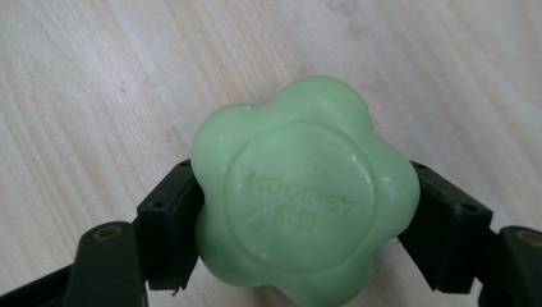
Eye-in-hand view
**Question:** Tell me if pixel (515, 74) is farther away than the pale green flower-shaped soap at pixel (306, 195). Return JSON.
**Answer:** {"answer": true}

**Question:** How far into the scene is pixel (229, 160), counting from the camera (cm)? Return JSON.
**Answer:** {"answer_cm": 6.9}

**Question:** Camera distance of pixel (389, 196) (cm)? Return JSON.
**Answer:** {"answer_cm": 6.7}

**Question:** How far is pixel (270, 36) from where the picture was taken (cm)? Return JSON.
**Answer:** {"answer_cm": 10.8}

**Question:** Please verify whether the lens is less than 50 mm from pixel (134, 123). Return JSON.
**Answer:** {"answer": false}

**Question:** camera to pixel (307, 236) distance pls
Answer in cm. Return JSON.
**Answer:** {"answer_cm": 6.8}

